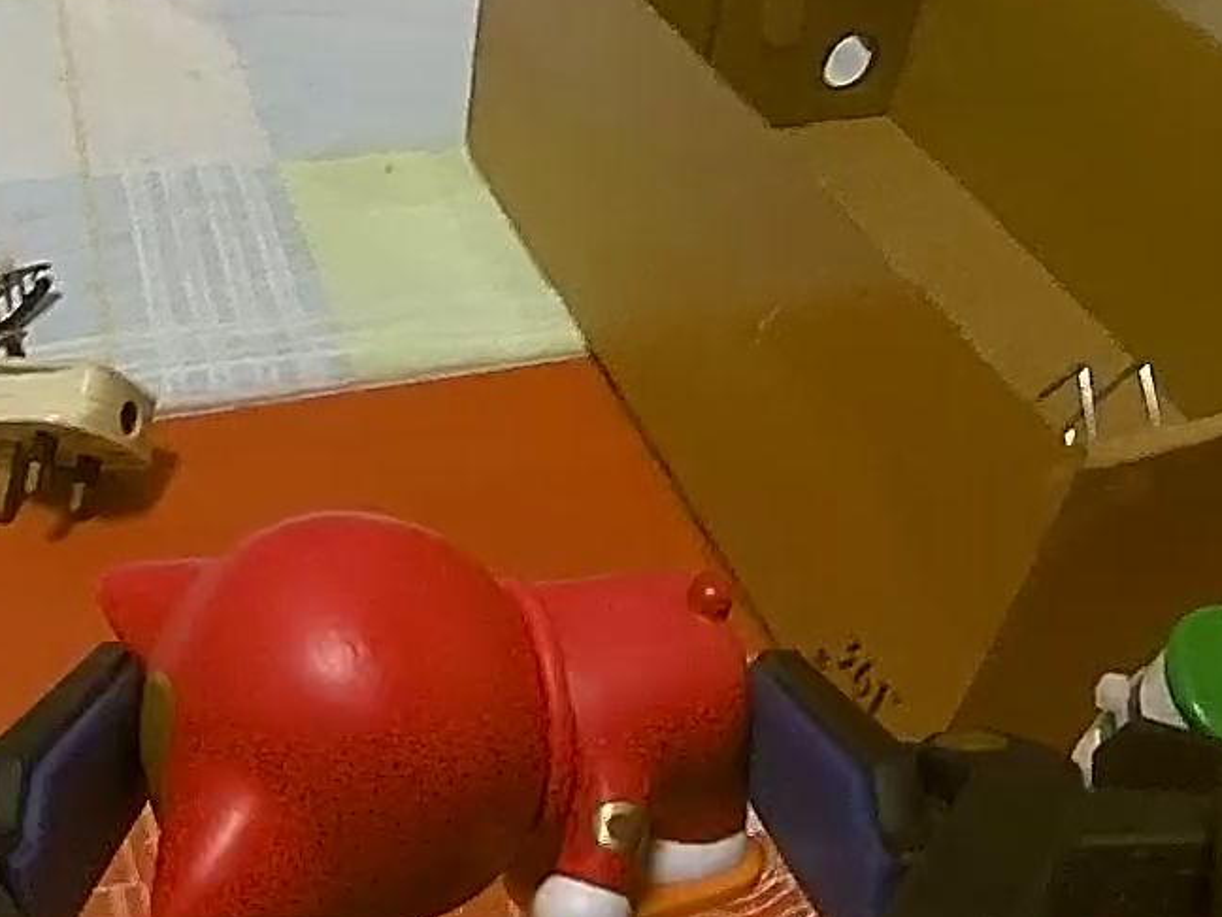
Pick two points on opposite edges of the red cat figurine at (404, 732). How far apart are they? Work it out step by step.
Real span ≈ 6.1 cm
Opposite edges: (141, 720), (744, 748)
Span in the image = √((744 - 141)² + (748 - 720)²) = 604 px
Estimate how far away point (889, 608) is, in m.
0.32
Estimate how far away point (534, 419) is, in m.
0.46
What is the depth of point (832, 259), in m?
0.33
